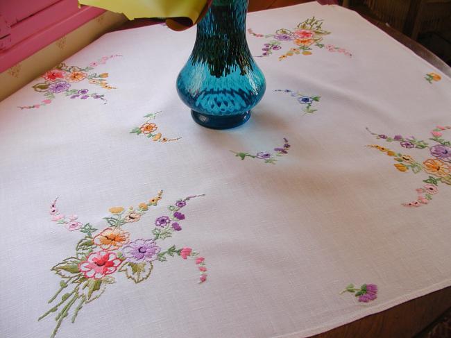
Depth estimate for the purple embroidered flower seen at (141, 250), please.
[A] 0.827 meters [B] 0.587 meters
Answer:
A
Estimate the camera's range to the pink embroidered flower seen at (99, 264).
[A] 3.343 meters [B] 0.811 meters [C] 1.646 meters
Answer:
B
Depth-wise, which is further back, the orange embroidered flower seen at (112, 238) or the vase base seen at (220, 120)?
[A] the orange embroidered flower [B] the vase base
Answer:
B
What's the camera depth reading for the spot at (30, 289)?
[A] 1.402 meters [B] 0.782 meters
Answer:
B
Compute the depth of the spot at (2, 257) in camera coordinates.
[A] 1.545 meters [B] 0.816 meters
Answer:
B
